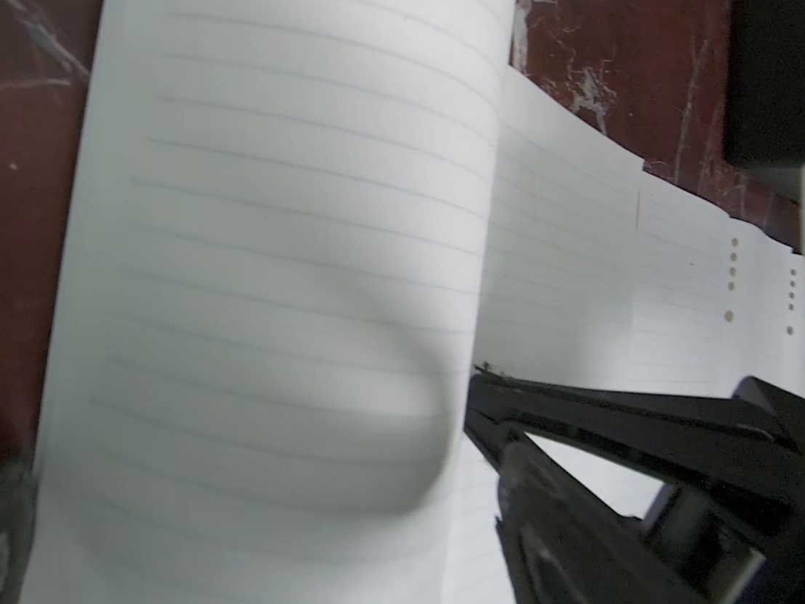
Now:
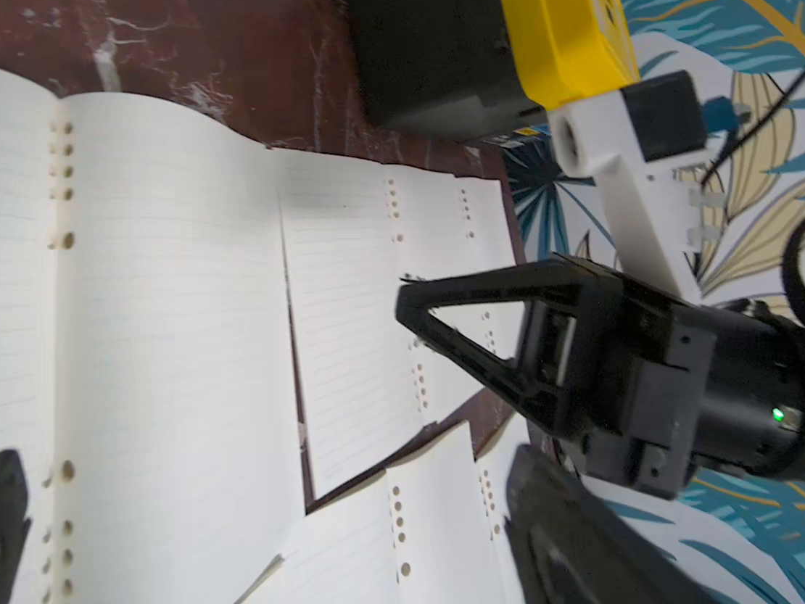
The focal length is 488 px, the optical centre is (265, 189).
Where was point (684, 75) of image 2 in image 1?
moved
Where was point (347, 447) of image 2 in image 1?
hidden
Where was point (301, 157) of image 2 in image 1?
[661, 189]
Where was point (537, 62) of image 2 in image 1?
out of view
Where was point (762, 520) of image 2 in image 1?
out of view
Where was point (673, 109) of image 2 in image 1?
moved
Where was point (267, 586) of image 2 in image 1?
out of view
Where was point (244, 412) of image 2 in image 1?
hidden
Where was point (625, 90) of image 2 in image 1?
moved
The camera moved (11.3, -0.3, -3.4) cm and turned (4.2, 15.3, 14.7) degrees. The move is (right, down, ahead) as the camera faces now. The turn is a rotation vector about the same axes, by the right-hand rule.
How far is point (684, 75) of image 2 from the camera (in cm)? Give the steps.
Match in image 1: it moved, so can't triangulate
Depth ≈ 20.1 cm
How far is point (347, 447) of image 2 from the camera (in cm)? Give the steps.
Match in image 1: hidden, so can't triangulate
Depth ≈ 33.1 cm
